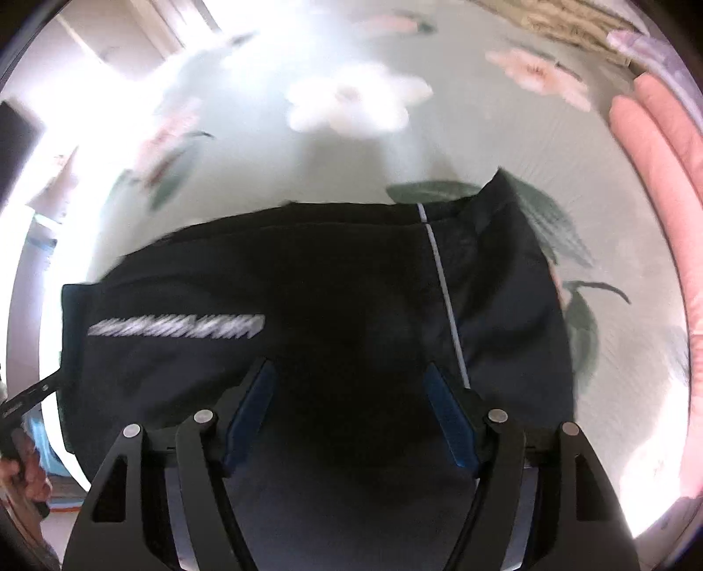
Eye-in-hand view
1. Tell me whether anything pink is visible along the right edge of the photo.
Yes, there is something pink and folded along the right edge.
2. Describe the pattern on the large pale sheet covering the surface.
It has a print of white and pink flowers with green leaves.
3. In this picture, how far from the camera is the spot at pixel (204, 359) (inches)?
6.0
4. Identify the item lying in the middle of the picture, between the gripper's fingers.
It is a folded black garment.
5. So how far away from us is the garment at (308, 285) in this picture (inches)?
6.7
